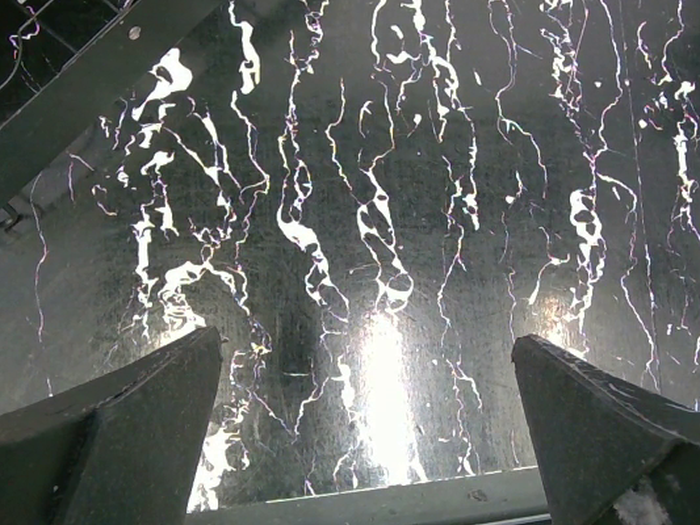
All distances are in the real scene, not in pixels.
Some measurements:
Point [240, 121] lies at a distance from point [272, 433] of about 21.0 centimeters.
From the viewpoint of this photo, point [679, 500] is 7.0 centimeters away.
The segment joining point [679, 500] and point [243, 320] has a length of 29.4 centimeters.
The photo places point [687, 101] at a depth of 41.0 centimeters.
